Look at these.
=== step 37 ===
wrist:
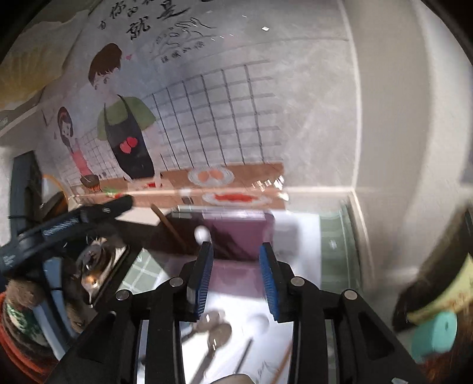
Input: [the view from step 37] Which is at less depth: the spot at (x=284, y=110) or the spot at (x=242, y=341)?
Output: The spot at (x=242, y=341).
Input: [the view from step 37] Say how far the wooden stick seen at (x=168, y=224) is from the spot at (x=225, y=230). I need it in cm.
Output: ~9.6 centimeters.
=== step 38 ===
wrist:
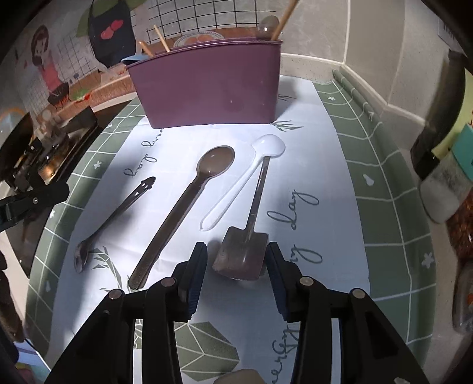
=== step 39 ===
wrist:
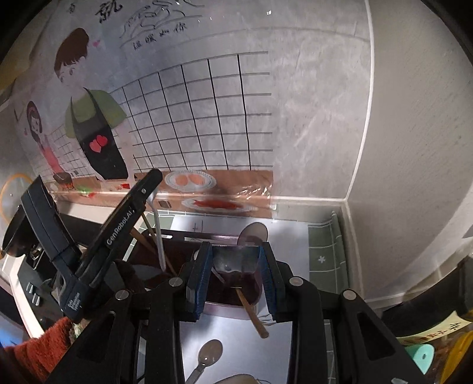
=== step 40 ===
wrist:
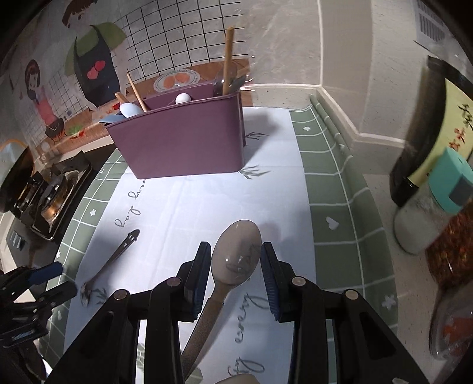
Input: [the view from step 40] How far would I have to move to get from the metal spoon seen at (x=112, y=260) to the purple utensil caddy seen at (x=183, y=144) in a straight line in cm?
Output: ~17.1 centimeters.
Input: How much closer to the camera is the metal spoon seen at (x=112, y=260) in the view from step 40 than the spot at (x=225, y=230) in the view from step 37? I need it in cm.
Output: 9.3 centimeters.
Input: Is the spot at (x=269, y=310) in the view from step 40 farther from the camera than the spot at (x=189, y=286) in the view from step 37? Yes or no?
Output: Yes.
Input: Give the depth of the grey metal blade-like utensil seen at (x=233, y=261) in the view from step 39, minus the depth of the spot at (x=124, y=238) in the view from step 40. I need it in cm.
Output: -7.1 centimeters.
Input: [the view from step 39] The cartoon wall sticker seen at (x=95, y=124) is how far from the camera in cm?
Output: ~28.5 centimeters.
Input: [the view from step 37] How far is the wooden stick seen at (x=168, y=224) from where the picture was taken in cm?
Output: ~28.4 centimeters.
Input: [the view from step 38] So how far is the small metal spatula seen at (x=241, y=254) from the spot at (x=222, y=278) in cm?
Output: ~2.2 centimeters.
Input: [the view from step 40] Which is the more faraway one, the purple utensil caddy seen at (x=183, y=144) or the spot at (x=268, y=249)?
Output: The purple utensil caddy seen at (x=183, y=144).
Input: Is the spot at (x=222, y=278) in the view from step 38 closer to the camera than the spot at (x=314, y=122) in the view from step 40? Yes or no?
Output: Yes.
